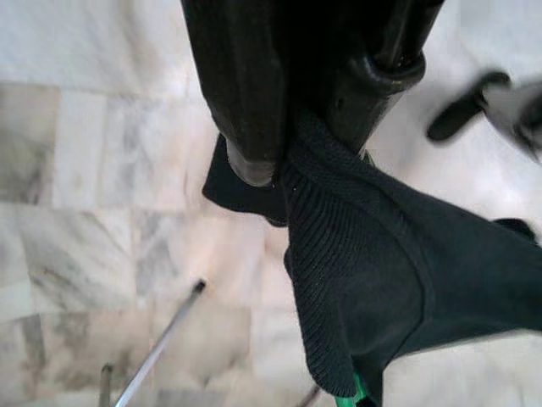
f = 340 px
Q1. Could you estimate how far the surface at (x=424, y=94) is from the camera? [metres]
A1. 0.741 m

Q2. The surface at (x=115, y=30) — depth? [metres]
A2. 0.754 m

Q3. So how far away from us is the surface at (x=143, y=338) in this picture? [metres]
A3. 1.028 m

